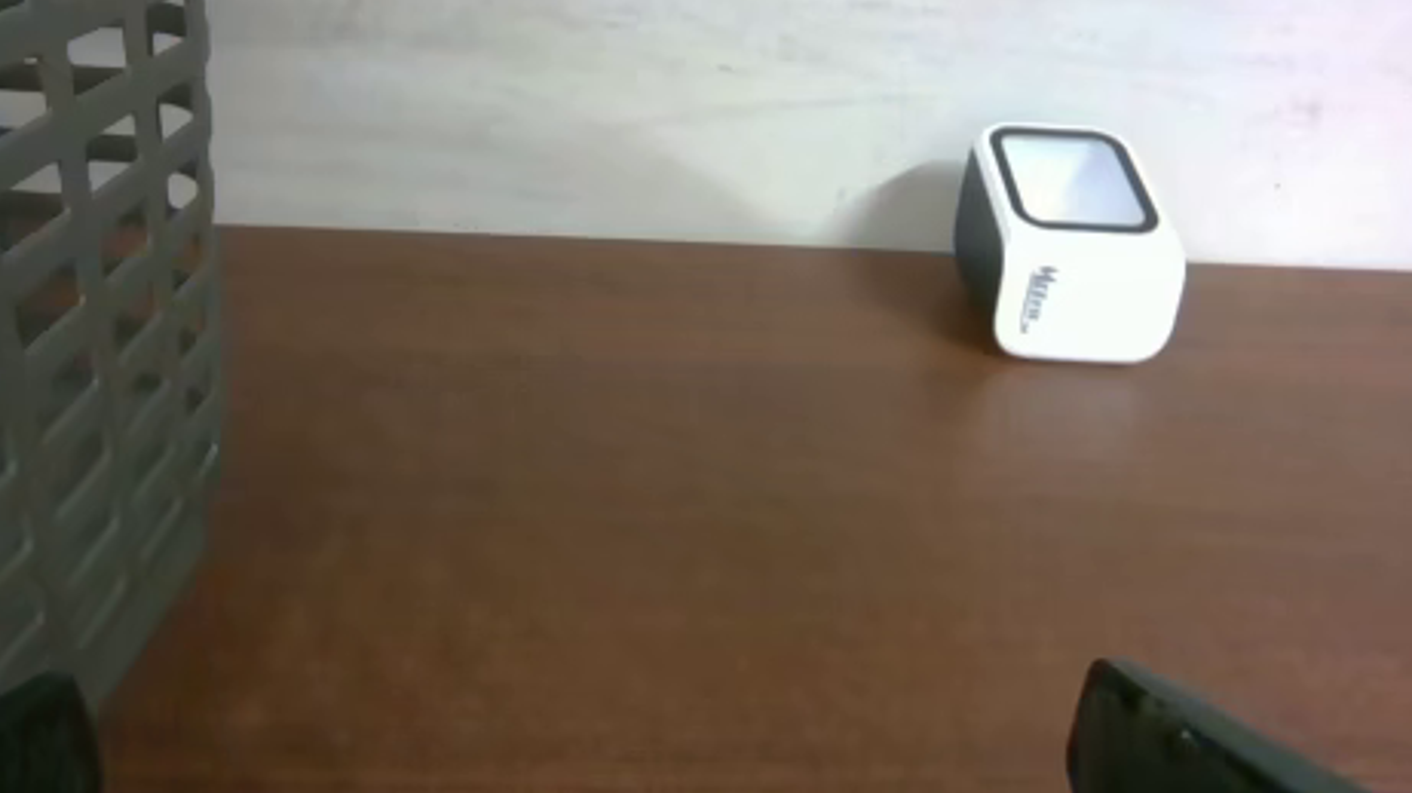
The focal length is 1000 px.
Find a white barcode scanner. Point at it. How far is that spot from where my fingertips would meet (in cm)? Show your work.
Where the fingertips would meet: pixel (580, 720), depth ≈ 9.5 cm
White barcode scanner: pixel (1067, 246), depth ≈ 48.5 cm
Ahead = object depth - fingertip depth = 48.5 - 9.5 = 39.0 cm
Right of the fingertips ≈ 23.4 cm
Down from the fingertips ≈ -9.4 cm
Straight-line distance = sqrt(ahead^2 + right^2 + down^2) = sqrt(39.0^2 + 23.4^2 + (-9.4)^2) = 46.4 cm
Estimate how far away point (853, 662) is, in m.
0.328
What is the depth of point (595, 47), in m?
0.574
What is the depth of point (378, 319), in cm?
52.6
